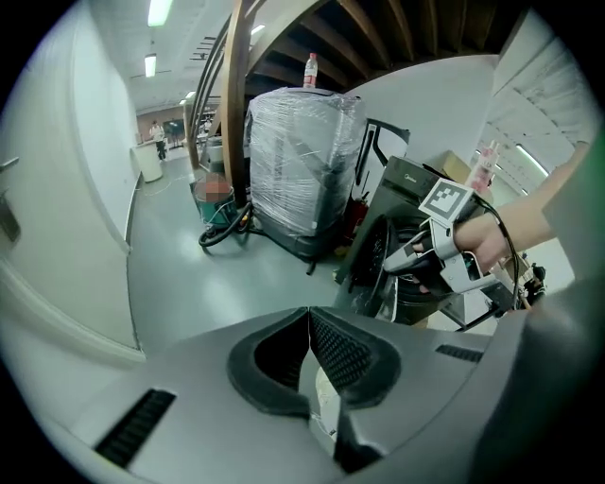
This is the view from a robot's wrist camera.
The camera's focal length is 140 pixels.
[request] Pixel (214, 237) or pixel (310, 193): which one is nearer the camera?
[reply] Pixel (310, 193).
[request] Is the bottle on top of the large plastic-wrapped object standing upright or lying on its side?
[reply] Standing upright
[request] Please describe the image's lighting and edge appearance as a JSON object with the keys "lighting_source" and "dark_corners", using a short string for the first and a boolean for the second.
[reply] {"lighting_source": "overhead ceiling lights", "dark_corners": true}
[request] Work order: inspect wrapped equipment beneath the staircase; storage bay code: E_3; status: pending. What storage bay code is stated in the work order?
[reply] The storage bay code stated in the work order is E_3.
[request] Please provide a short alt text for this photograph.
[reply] A wide-angle view from a gripper shows a corridor, a plastic-wrapped object beneath a staircase, and a hand holding a device with a square black-and-white marker.
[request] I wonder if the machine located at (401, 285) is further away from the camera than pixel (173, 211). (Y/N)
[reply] N.
